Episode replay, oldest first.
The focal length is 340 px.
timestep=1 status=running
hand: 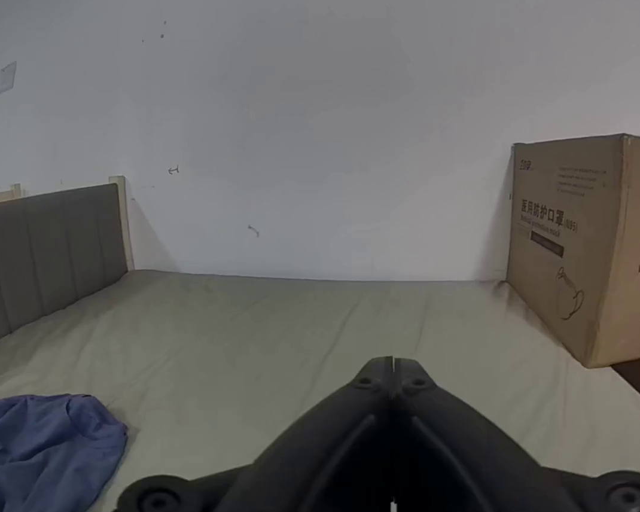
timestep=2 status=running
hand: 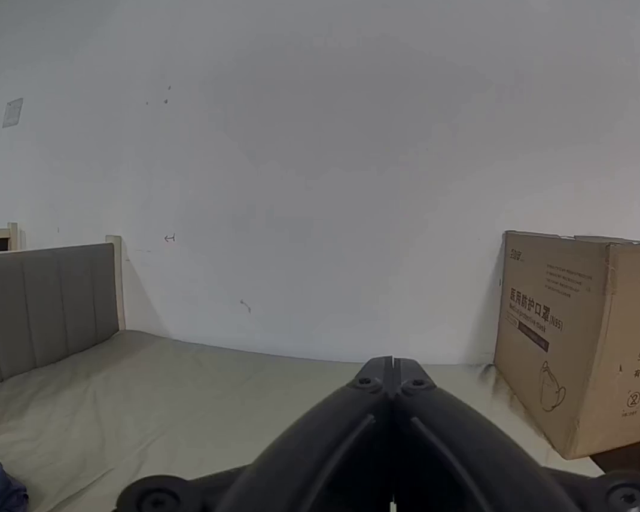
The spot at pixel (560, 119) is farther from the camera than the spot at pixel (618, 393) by 48 centimetres.
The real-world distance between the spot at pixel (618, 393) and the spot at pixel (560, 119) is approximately 100 centimetres.
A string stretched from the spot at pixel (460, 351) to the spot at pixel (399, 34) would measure 121 centimetres.
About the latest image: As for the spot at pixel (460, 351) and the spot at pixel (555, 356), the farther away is the spot at pixel (460, 351).
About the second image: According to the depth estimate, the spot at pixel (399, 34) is 106 centimetres from the camera.
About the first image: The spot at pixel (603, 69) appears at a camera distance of 83 centimetres.
